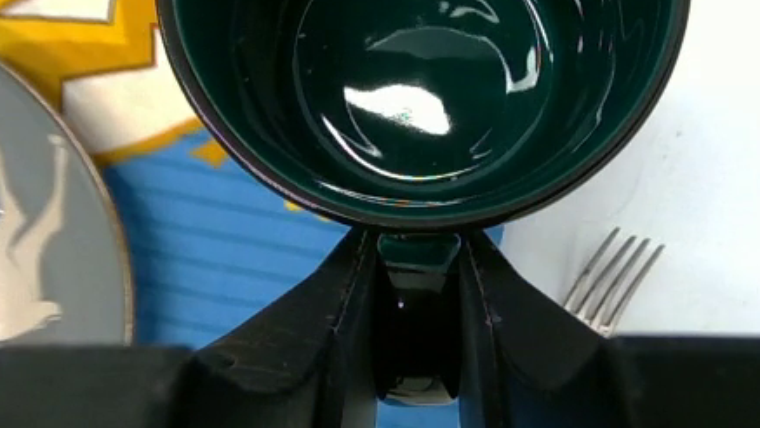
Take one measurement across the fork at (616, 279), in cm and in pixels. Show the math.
Physical span ≈ 2.3 cm
Edges: (587, 262), (635, 291)
Span in the image = √((635 - 587)² + (291 - 262)²) = 56 px
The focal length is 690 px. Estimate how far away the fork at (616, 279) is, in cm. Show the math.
Distance = focal length · physical span / span in the image = 690 · 2.3 / 56 = 28.3 cm
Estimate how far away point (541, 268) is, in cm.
27.2
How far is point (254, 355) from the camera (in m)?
0.08
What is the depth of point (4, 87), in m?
0.24
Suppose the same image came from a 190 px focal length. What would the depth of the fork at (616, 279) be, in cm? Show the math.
Distance = focal length · physical span / span in the image = 190 · 2.3 / 56 = 7.8 cm
